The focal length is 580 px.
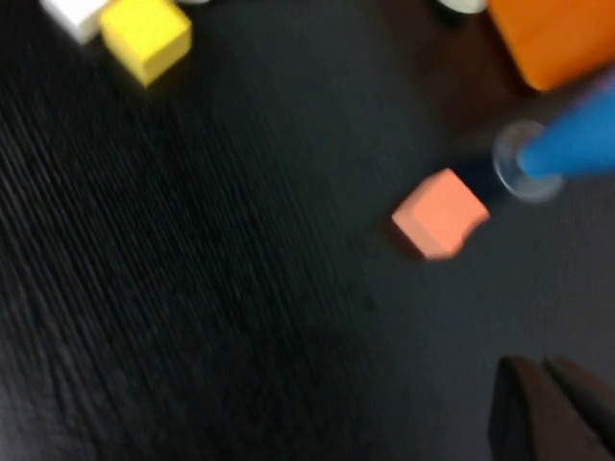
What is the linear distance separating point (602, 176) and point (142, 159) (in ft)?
1.079

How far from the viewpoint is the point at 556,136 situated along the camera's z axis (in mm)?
367

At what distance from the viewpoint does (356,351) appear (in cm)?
38.2

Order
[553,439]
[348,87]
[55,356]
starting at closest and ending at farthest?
[553,439], [55,356], [348,87]

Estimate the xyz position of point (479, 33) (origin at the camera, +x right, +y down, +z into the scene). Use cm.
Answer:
(12.4, -15.0, 41.9)

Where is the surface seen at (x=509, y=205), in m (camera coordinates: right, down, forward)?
(0.145, -0.027, 0.416)

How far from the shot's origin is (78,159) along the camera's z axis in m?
0.349

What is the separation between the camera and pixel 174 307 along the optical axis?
1.167 ft

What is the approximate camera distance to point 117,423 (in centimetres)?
34.4

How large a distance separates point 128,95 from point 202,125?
0.154 feet

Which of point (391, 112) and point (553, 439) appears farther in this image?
point (391, 112)

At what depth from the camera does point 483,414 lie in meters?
0.397

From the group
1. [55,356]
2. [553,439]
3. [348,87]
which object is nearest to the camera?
[553,439]

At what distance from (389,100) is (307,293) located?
5.63 inches

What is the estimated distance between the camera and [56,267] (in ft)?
1.122

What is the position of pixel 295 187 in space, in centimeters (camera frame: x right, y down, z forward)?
(-0.7, -3.6, 37.8)

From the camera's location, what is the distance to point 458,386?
39.5 cm

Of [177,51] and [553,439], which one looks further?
[177,51]

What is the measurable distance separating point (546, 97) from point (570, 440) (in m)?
0.396

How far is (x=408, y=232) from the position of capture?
390mm

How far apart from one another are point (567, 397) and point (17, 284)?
0.317m

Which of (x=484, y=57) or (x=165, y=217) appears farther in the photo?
(x=484, y=57)
